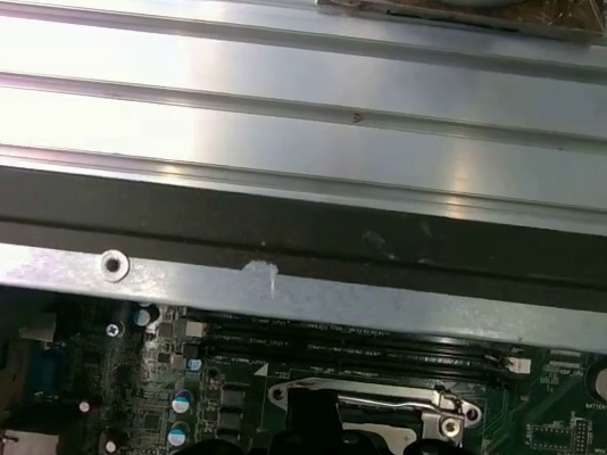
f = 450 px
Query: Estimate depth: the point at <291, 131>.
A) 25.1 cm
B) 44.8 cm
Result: A)
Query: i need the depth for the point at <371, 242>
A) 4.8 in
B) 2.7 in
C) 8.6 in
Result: B)
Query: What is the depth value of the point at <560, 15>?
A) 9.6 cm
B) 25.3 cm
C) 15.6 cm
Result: B)
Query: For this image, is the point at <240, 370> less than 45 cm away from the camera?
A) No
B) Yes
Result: B)
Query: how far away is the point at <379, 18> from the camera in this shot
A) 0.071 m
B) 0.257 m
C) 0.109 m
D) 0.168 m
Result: B)
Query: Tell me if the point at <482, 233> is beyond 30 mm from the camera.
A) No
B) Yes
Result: B)
